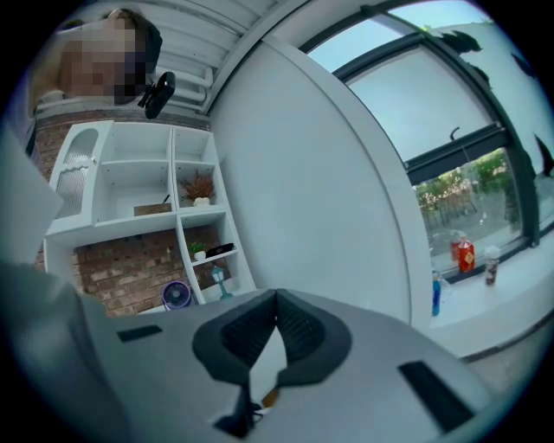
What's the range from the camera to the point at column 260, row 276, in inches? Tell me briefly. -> The distance between the lens and the point at column 260, row 276 is 33.9 in.
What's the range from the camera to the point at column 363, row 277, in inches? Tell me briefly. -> The distance between the lens and the point at column 363, row 277 is 18.2 in.
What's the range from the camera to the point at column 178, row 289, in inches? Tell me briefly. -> The distance between the lens and the point at column 178, row 289 is 21.3 in.
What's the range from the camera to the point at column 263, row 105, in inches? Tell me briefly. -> The distance between the lens and the point at column 263, row 105 is 27.3 in.
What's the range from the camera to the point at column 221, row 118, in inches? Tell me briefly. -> The distance between the lens and the point at column 221, row 118 is 40.9 in.
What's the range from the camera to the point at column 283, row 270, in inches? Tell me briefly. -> The distance between the lens and the point at column 283, row 270 is 28.7 in.
